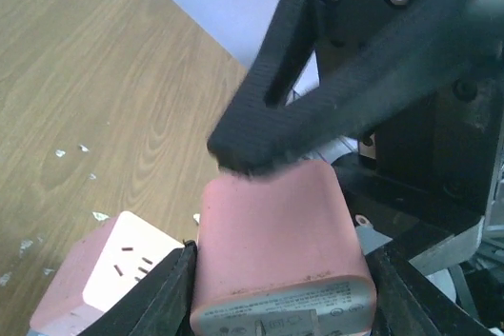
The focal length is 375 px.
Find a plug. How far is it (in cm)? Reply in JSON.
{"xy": [277, 249], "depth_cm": 8.6}
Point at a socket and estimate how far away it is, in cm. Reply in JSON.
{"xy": [105, 278], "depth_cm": 19.8}
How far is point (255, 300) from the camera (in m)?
0.079
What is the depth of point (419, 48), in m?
0.079
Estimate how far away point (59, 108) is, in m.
0.327
